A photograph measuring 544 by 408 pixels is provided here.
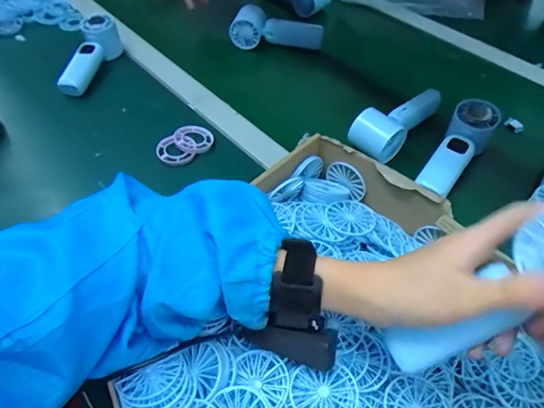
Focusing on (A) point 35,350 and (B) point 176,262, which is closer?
(A) point 35,350

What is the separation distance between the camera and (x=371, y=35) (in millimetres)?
1025

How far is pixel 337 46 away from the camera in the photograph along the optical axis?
1.04m

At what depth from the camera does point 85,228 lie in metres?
0.28

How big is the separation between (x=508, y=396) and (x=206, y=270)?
0.868 feet

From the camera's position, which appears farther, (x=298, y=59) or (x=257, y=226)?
(x=298, y=59)

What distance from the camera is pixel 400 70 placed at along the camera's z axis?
1105 mm

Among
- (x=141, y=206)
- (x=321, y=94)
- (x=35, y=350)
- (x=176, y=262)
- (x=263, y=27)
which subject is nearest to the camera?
(x=35, y=350)

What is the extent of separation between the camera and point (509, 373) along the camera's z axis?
0.35 metres

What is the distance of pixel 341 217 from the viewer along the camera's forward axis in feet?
1.41

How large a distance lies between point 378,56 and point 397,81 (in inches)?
3.98

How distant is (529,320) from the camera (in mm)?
265

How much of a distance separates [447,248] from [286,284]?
108 mm

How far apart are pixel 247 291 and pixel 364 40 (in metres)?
0.92

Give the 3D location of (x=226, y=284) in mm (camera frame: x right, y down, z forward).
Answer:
(-30, 53, 273)

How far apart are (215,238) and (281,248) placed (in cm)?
5.3

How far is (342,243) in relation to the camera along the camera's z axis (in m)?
0.41

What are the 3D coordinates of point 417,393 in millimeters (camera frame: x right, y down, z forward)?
(118, 154, 339)

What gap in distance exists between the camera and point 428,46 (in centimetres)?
104.9

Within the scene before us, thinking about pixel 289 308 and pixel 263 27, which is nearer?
pixel 289 308

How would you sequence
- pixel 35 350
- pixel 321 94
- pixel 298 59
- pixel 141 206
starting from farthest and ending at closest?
pixel 321 94, pixel 298 59, pixel 141 206, pixel 35 350

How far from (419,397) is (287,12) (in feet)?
2.70

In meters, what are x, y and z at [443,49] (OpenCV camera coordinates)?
(0.422, -0.381, 1.036)
